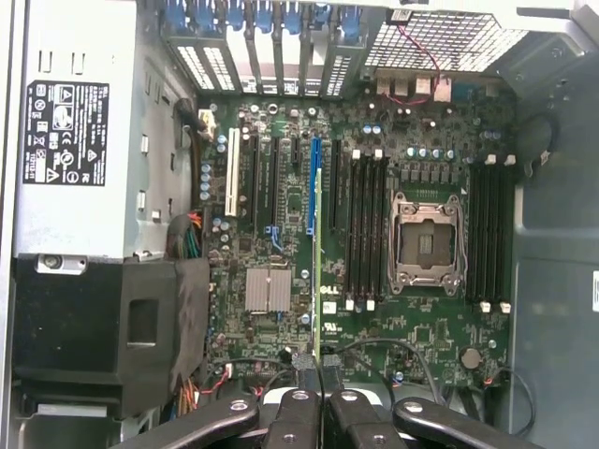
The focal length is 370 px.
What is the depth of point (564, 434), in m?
0.297
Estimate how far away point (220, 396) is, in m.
0.364
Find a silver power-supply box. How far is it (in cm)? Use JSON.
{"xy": [112, 215], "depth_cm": 22.5}
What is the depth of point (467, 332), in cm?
37.5
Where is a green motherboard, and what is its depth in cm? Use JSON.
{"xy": [421, 327], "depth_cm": 37.4}
